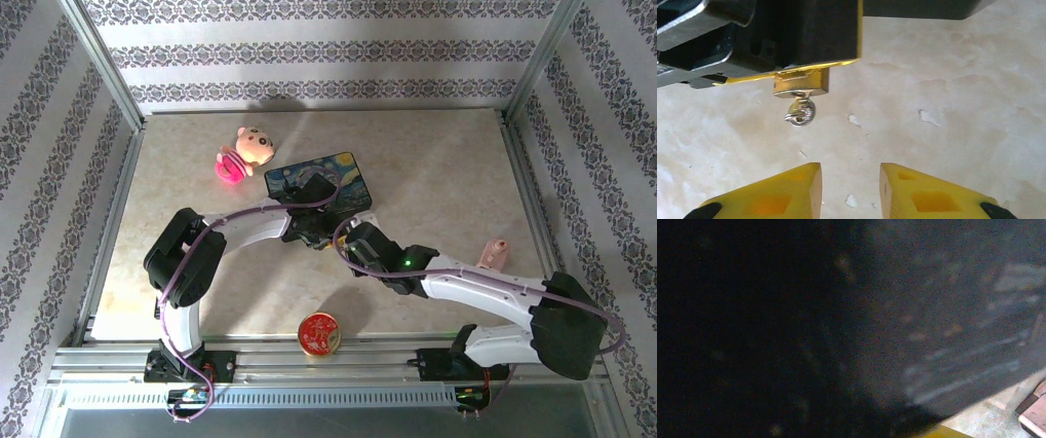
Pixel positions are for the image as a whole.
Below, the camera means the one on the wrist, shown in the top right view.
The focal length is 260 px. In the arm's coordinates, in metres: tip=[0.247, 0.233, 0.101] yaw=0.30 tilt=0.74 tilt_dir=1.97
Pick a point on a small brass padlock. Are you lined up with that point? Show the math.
Small brass padlock: at (801, 81)
Spot straight below the gripper: (861, 165)
Error right in the picture ~ -0.026 m
Error up in the picture ~ 0.042 m
Picture right, in the arm's axes = (cos(yaw), sin(yaw)) = (cos(0.30), sin(0.30)) = (0.955, 0.296)
Picture up, in the arm's axes = (-sin(yaw), cos(yaw)) = (-0.296, 0.955)
Move = error right * picture right + error up * picture up = -0.026 * (0.955, 0.296) + 0.042 * (-0.296, 0.955) = (-0.037, 0.032) m
New position = tip + move = (0.247, 0.233) + (-0.037, 0.032) = (0.210, 0.265) m
Distance to move = sqrt((-0.037)**2 + 0.032**2) = 0.049 m
Lined up (within 0.02 m)? 0.049 >= 0.02, so no
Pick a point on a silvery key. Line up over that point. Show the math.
Silvery key: at (799, 113)
Spot straight below the gripper: (861, 165)
Error right in the picture ~ -0.027 m
Error up in the picture ~ 0.027 m
Picture right, in the arm's axes = (cos(yaw), sin(yaw)) = (cos(0.30), sin(0.30)) = (0.955, 0.296)
Picture up, in the arm's axes = (-sin(yaw), cos(yaw)) = (-0.296, 0.955)
Move = error right * picture right + error up * picture up = -0.027 * (0.955, 0.296) + 0.027 * (-0.296, 0.955) = (-0.034, 0.018) m
New position = tip + move = (0.247, 0.233) + (-0.034, 0.018) = (0.213, 0.251) m
Distance to move = sqrt((-0.034)**2 + 0.018**2) = 0.038 m
Lined up before moving (within 0.02 m)? 0.038 >= 0.02, so no
